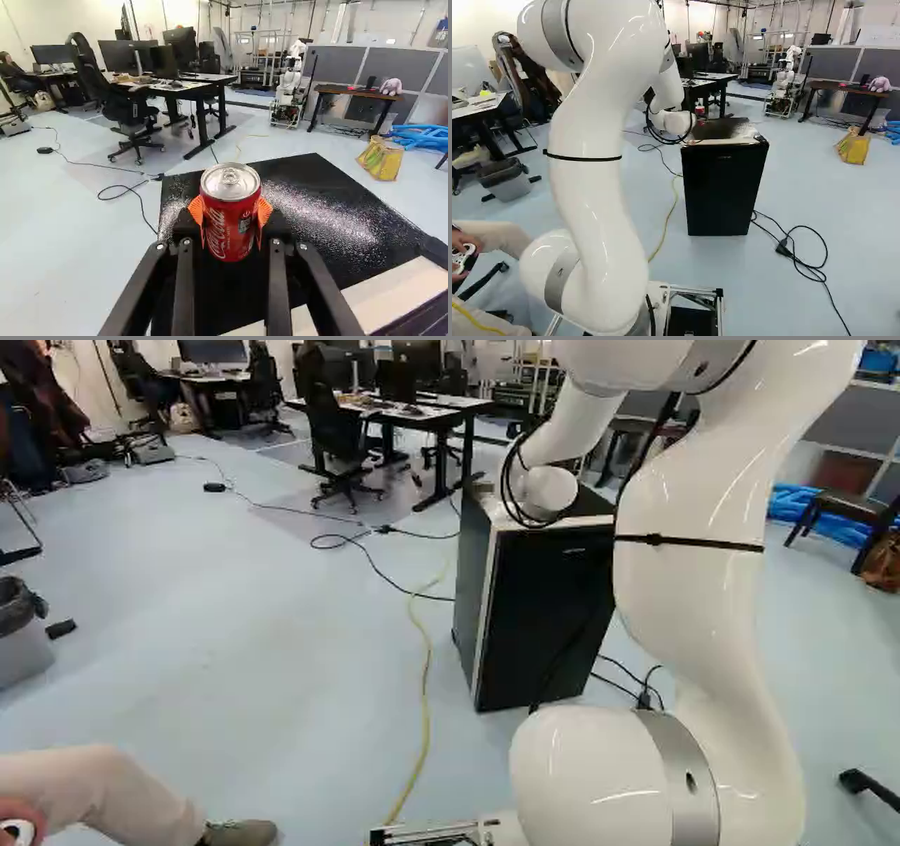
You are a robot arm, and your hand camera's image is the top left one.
The red can at <229, 225> is at a depth of 0.15 m.
From where the picture was taken, the spot at <284, 153> is about 2.18 m away.
Of the spot at <99, 8> and the spot at <78, 57>, the one sitting further away is the spot at <99, 8>.
The estimated depth of the spot at <105, 143> from the camera is 2.40 m.
Looking at the spot at <89, 64> and the spot at <372, 161>, the one further back is the spot at <372, 161>.
The distance between the lens and the spot at <69, 125> is 3.02 m.
